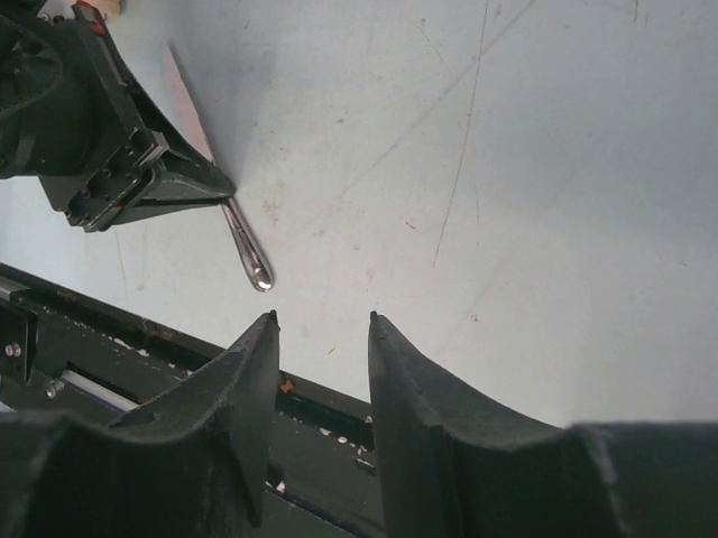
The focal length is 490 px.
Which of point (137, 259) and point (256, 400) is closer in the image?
point (256, 400)

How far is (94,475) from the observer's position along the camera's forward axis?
0.121ft

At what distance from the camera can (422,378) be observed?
95 mm

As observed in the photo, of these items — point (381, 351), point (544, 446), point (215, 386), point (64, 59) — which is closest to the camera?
point (544, 446)

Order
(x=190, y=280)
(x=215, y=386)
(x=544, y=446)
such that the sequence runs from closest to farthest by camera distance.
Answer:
(x=544, y=446)
(x=215, y=386)
(x=190, y=280)

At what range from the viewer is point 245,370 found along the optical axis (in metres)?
0.096

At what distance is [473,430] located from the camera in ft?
0.225

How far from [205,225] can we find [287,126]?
3.70 inches

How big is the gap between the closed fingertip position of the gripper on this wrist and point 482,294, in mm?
144

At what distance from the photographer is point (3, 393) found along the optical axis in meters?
0.452

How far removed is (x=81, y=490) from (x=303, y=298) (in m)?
0.280

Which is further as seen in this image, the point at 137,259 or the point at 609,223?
the point at 137,259

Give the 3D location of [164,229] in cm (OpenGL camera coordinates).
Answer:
(-14.6, 3.0, -35.4)

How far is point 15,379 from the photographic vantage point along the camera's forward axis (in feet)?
1.425

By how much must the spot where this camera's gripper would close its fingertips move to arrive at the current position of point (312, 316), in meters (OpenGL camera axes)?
(-0.019, -0.014, -0.164)

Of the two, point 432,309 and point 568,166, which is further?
point 432,309

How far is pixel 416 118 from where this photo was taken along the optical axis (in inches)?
10.74

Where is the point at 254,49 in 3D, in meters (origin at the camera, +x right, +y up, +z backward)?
(-0.068, 0.142, -0.307)

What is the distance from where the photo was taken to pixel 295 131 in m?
0.303

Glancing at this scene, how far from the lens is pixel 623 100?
235 mm

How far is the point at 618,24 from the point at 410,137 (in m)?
0.110

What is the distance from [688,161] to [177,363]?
0.341 meters

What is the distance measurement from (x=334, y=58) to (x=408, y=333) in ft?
0.555

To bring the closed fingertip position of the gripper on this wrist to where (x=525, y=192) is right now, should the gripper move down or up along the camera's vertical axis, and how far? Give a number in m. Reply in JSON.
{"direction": "up", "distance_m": 0.057}

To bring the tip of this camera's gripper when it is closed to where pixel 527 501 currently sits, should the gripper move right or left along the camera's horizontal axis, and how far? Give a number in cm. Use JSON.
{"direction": "right", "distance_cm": 2.6}

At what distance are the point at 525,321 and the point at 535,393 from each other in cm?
4.0

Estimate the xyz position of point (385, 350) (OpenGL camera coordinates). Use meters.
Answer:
(0.006, -0.019, -0.113)
